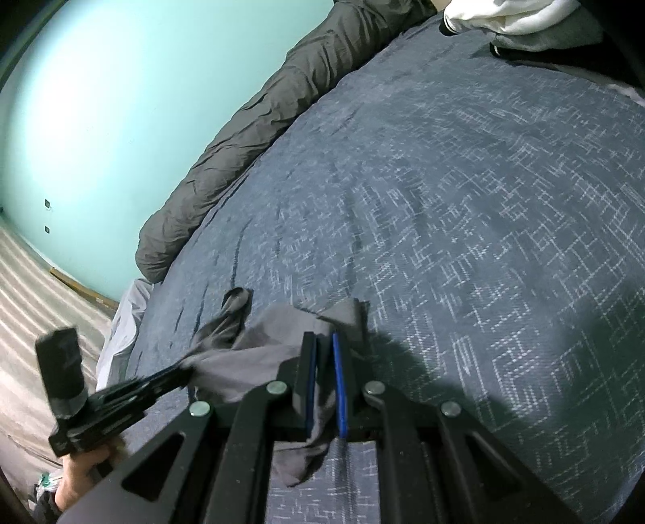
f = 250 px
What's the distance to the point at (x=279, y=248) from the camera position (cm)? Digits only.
30.4

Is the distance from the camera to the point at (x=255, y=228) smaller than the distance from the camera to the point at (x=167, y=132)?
yes

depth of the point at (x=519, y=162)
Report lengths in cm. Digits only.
11.4

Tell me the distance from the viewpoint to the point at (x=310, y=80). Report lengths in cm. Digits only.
60.5

